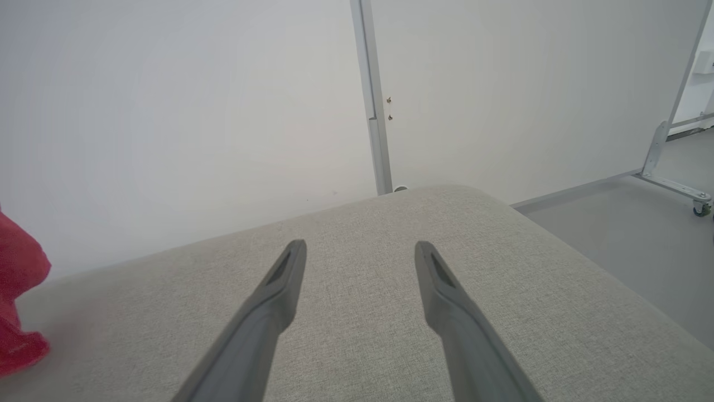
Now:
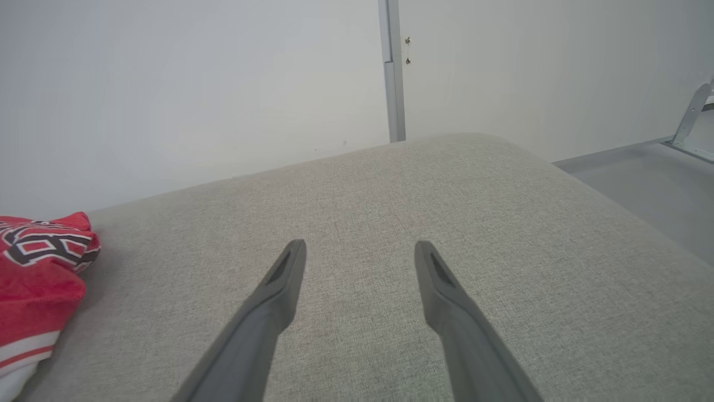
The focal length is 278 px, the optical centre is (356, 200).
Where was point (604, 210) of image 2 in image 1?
[567, 266]
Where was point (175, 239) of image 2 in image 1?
[177, 307]
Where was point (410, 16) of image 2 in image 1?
[390, 79]
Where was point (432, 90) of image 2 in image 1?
[414, 141]
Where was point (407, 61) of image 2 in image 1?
[389, 118]
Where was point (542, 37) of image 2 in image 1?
[510, 91]
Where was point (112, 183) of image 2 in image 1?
[109, 241]
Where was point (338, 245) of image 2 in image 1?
[330, 311]
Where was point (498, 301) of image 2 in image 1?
hidden
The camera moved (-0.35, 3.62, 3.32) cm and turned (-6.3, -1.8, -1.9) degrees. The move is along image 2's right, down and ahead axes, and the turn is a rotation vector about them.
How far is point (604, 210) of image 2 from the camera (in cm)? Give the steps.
Same point in image 1: (567, 266)
Lens distortion: small
With the camera's turn undone = (567, 266) rotated by (6.3, 1.8, 1.9) degrees = (575, 243)
Parallax in y = 243 - 210 = 33 px
Pixels from centre = 243 - 200 = 43 px
Depth = (focal length * move down - pixels from centre * move ahead) / parallax = (278 * 3.62 - 43 * 3.32) / 33 = (1006.36 - 142.76) / 33 = 863.6 / 33 = 26.2 cm
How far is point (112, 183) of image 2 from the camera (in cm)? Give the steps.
Same point in image 1: (109, 241)
Lens distortion: too large to triangulate
Depth by eye ≈ 52.0 cm
